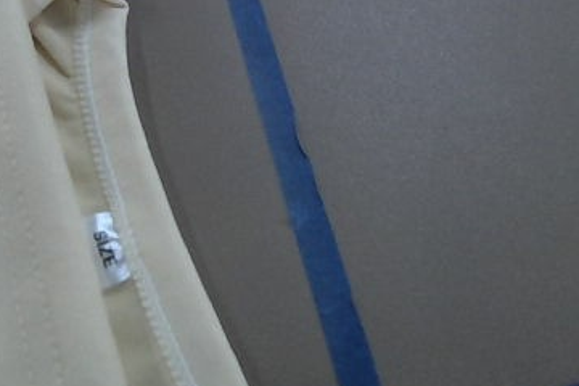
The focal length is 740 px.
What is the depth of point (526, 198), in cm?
19.9
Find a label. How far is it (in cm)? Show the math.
Position in the image: (113, 271)
Opposite edges: (96, 213), (118, 284)
Size in pixels = √((118 − 96)² + (284 − 213)²) = 74 px
True size ≈ 2.0 cm
Depth = focal length × true size ÷ size in pixels = 740 × 2.0 ÷ 74 = 20.0 cm
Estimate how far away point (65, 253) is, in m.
0.180
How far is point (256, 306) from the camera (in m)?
0.190
